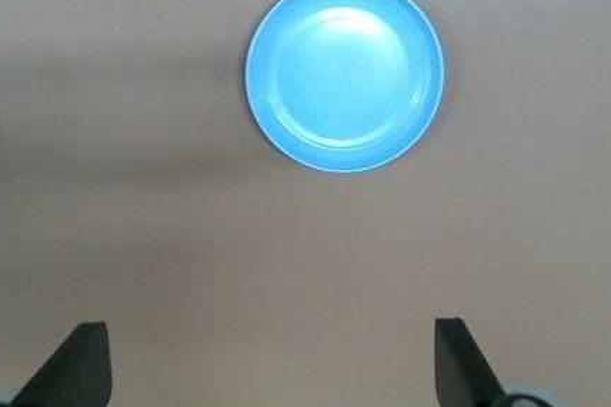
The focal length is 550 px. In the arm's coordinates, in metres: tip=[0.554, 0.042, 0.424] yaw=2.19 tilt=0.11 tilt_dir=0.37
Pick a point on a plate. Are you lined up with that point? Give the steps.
Plate: pixel (344, 72)
Going straight down, the gripper lands at: (305, 95)
Error right in the image ~ 0.040 m
Error up in the image ~ 0.024 m
Image right, in the arm's axes = (cos(yaw), sin(yaw)) = (cos(2.19), sin(2.19)) = (-0.580, 0.814)
Image up, in the arm's axes = (-sin(yaw), cos(yaw)) = (-0.814, -0.580)
Move = error right * image right + error up * image up = 0.040 * (-0.580, 0.814) + 0.024 * (-0.814, -0.580) = (-0.043, 0.019) m
Target = tip + move = (0.554, 0.042) + (-0.043, 0.019) = (0.511, 0.061) m
Distance to move = sqrt((-0.043)**2 + 0.019**2) = 0.047 m
Lined up (within 0.02 m)? 0.047 >= 0.02, so no
